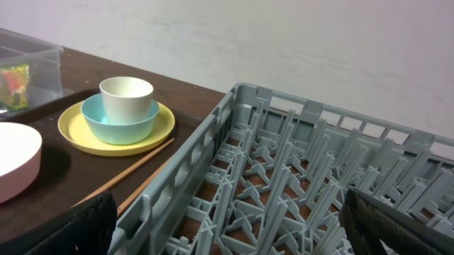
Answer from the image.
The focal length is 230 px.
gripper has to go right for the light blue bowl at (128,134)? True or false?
false
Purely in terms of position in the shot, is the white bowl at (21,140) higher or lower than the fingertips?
higher
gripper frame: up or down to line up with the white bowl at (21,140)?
down
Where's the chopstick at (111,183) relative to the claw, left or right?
left
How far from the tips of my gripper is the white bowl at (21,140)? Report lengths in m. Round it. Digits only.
0.33
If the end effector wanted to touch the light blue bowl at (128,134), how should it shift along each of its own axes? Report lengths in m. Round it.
left 0.15, down 0.09, forward 0.24
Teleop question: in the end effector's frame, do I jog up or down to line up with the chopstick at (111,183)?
down
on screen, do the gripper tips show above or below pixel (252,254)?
above
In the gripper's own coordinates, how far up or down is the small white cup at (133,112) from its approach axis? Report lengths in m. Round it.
down 0.05
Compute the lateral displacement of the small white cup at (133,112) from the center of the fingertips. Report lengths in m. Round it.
left 0.14
